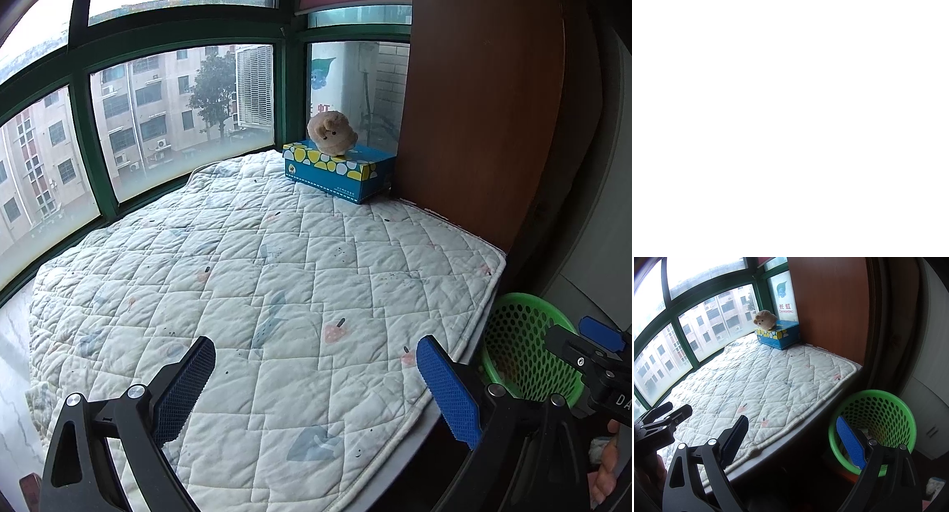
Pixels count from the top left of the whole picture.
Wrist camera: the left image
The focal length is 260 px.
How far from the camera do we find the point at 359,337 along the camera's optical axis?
0.926 ft

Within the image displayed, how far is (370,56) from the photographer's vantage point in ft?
2.77

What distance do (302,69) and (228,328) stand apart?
81.9 centimetres

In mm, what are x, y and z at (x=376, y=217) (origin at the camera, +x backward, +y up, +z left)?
(-487, 78, -117)

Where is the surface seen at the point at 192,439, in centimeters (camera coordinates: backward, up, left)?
(-17.9, -17.9, 12.1)

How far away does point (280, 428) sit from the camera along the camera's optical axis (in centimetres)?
20.0

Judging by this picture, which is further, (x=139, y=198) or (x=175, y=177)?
(x=175, y=177)

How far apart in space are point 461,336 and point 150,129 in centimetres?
80.1

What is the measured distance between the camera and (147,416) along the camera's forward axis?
0.180 ft

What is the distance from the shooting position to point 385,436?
191 mm

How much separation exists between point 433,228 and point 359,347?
0.30m

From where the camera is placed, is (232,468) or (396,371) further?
(396,371)

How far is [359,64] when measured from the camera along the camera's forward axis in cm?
83.4

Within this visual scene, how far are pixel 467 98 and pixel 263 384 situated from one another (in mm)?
542

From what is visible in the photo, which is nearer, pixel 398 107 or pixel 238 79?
pixel 238 79

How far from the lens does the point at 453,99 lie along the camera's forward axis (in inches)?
13.97

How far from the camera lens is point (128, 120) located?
17.75 inches
